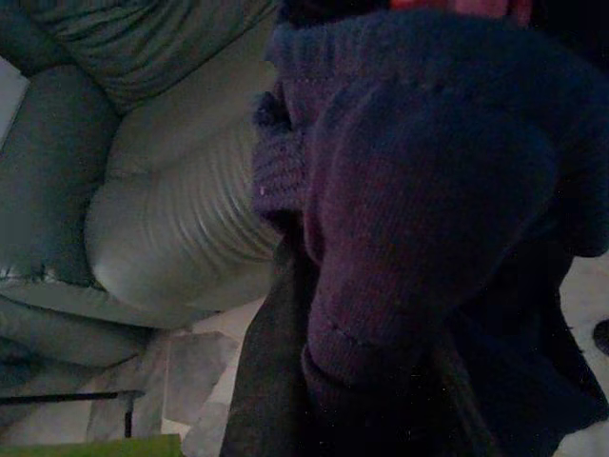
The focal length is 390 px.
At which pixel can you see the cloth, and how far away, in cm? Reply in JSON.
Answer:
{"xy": [418, 218], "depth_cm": 5.0}

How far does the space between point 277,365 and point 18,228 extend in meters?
0.731

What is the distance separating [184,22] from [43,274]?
0.572m

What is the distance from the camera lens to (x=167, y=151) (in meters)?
0.728

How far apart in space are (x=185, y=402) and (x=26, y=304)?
43.7cm

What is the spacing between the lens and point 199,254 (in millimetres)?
625

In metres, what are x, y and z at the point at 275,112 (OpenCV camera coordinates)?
(-0.006, -0.023, 0.076)

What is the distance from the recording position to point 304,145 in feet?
0.218

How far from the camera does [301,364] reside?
62 mm

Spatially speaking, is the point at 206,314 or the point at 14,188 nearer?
the point at 14,188

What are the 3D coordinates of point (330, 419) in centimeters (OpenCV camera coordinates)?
(0.4, 3.0, 6.0)

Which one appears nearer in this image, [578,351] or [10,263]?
[578,351]

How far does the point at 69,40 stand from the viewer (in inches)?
32.68

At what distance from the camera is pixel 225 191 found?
1.916ft

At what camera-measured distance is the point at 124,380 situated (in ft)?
3.514

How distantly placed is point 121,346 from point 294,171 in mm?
999

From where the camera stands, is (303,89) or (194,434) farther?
(194,434)

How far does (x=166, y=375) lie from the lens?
1.012 metres
